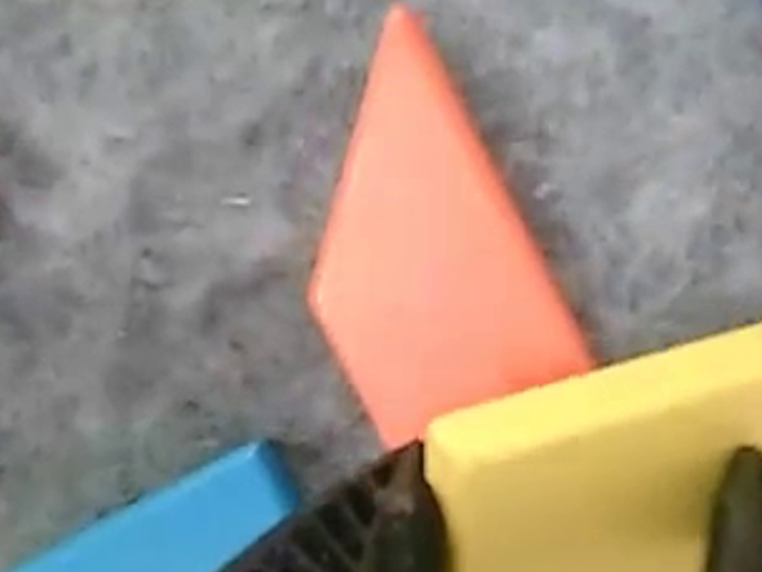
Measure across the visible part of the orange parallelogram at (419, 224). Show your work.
True span ≈ 2.6 cm
Endpoints: (309, 282), (503, 181)
Span in the image = √((503 - 309)² + (282 - 181)²) = 219 px
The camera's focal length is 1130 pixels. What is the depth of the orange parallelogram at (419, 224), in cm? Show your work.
Depth = focal length × true span / span in the image = 1130 × 2.6 / 219 = 13.4 cm
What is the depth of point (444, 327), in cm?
13.5
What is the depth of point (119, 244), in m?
0.138
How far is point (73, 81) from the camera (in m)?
0.136
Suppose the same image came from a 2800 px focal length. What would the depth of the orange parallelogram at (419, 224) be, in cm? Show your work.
Depth = focal length × true span / span in the image = 2800 × 2.6 / 219 = 33.2 cm
